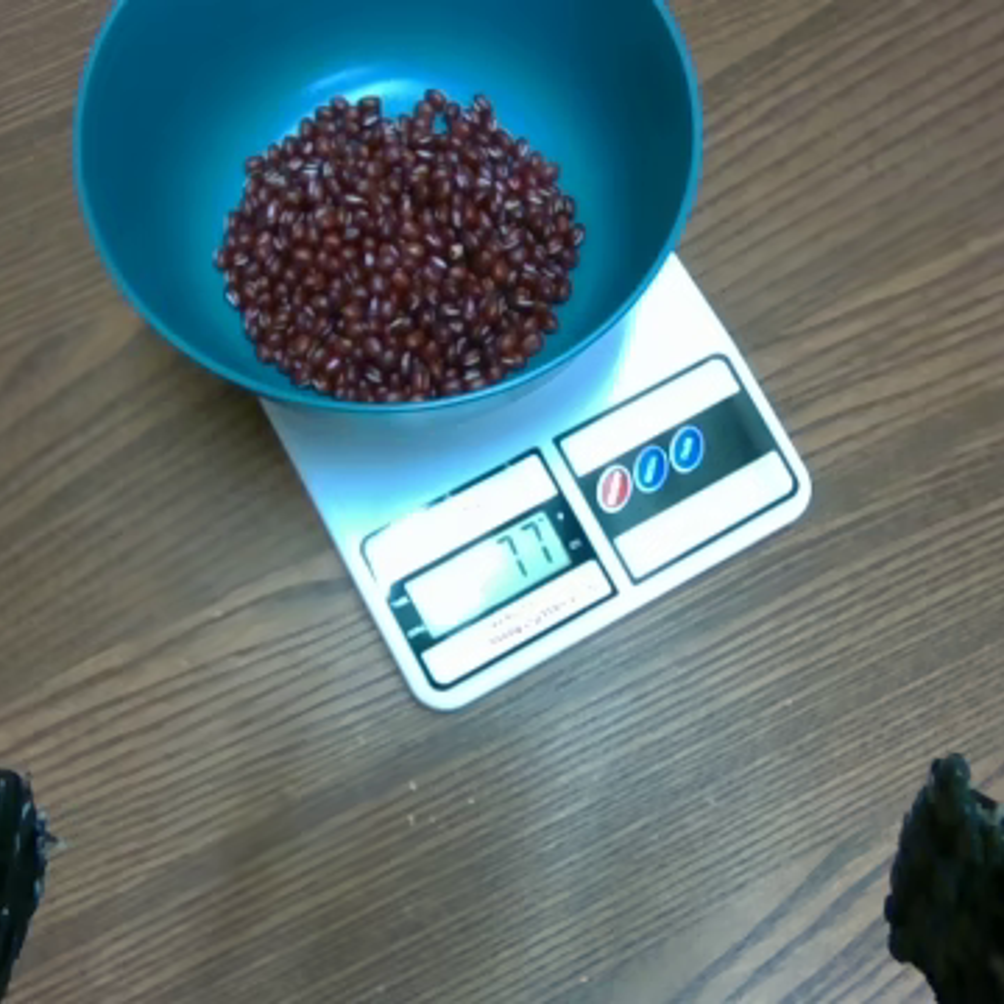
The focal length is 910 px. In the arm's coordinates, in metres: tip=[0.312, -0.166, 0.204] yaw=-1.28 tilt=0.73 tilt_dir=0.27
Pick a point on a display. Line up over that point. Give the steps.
Display: at (514, 559)
Going straight down, the gripper lands at: (466, 781)
Offset right in the picture ≈ 0.015 m
Offset up in the picture ≈ 0.071 m
Picture right, in the arm's axes = (cos(yaw), sin(yaw)) = (cos(-1.28), sin(-1.28)) = (0.287, -0.958)
Picture up, in the arm's axes = (-sin(yaw), cos(yaw)) = (0.958, 0.287)
Move = offset right × picture right + offset up × picture up = 0.015 × (0.287, -0.958) + 0.071 × (0.958, 0.287) = (0.072, 0.006) m
New position = tip + move = (0.312, -0.166) + (0.072, 0.006) = (0.384, -0.160) m
Length of the move = √(0.072² + 0.006²) = 0.072 m
Lined up to begin with (within 0.02 m)? 0.072 ≥ 0.02, so no
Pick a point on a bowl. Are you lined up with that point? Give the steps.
Bowl: at (210, 73)
Going straight down, the gripper lands at: (466, 781)
Offset right in the picture ≈ -0.083 m
Offset up in the picture ≈ 0.213 m
Picture right, in the arm's axes = (cos(yaw), sin(yaw)) = (cos(-1.28), sin(-1.28)) = (0.287, -0.958)
Picture up, in the arm's axes = (-sin(yaw), cos(yaw)) = (0.958, 0.287)
Move = offset right × picture right + offset up × picture up = -0.083 × (0.287, -0.958) + 0.213 × (0.958, 0.287) = (0.180, 0.141) m
New position = tip + move = (0.312, -0.166) + (0.180, 0.141) = (0.492, -0.025) m
Length of the move = √(0.180² + 0.141²) = 0.229 m
Lined up (within 0.02 m)? 0.229 ≥ 0.02, so no
